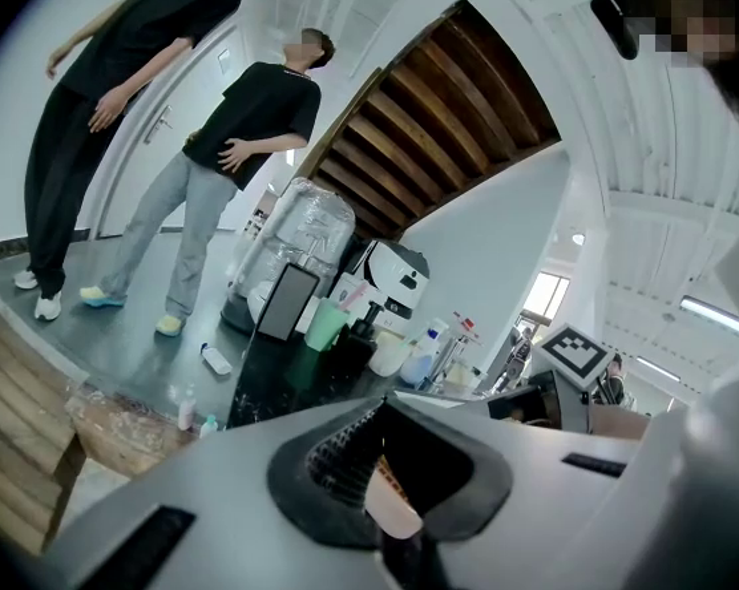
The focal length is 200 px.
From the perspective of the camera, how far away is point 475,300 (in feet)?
4.176

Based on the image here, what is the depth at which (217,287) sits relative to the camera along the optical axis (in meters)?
1.534

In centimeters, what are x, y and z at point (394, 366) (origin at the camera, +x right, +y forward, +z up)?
(5.2, 41.2, -15.3)

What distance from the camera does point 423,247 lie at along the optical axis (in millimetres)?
1939

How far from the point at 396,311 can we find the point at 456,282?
517mm

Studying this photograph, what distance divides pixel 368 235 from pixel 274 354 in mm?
2432

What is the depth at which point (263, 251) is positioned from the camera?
1.144 metres

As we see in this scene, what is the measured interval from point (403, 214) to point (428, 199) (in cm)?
37.9

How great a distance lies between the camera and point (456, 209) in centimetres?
177.0

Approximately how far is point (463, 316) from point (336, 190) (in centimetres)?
184.6

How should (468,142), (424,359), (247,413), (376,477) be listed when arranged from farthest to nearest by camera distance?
(468,142), (424,359), (247,413), (376,477)

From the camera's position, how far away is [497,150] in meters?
1.308

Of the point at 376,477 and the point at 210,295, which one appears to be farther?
the point at 210,295

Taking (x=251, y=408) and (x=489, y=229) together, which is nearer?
(x=251, y=408)

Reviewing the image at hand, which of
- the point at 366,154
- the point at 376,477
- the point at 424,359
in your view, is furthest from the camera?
the point at 366,154

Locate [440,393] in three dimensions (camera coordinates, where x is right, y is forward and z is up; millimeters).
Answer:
(189, 482, -266)

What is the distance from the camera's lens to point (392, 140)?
1538 millimetres

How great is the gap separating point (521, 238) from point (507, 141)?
0.877m

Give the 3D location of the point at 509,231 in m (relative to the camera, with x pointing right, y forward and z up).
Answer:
(1.017, 1.247, 0.474)

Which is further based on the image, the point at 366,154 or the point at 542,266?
the point at 366,154

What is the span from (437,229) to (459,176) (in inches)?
21.81

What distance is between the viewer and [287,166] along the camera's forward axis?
407.1cm

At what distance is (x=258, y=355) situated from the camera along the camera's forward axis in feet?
0.845
